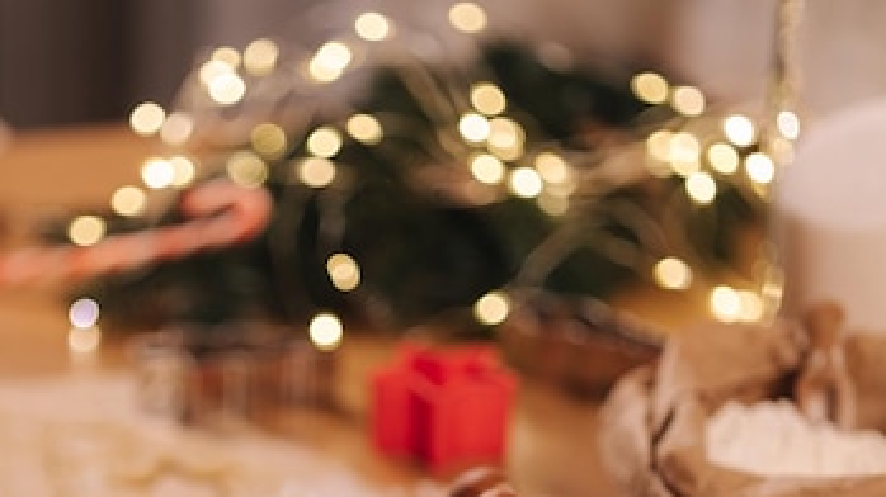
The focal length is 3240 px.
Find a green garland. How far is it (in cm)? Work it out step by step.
Location: (448, 206)
Edge pixels: (46, 237), (752, 150)
Size in pixels = sqrt((752 - 46)^2 + (237 - 150)^2) = 711 px
Actual size ≈ 32.8 cm
Distance = focal length * actual size / size in pixels = 3240 * 32.8 / 711 = 149.5 cm
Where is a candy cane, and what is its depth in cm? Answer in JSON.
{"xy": [130, 247], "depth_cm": 148.6}
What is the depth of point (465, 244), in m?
1.487
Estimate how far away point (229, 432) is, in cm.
133.5
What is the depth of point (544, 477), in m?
1.284
